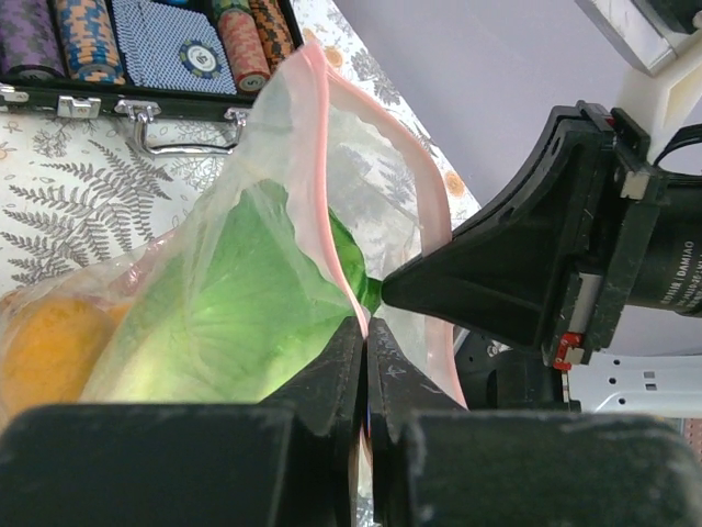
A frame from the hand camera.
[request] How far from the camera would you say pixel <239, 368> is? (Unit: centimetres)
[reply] Approximately 19.8 centimetres.
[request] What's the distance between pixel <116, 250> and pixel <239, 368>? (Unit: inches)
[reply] That's roughly 9.6 inches.
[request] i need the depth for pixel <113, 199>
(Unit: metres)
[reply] 0.398 metres or so.
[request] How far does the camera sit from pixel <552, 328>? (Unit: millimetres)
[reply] It's 198 millimetres away.
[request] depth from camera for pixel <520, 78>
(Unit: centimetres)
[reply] Depth: 61.1 centimetres.
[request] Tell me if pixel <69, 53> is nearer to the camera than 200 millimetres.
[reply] no
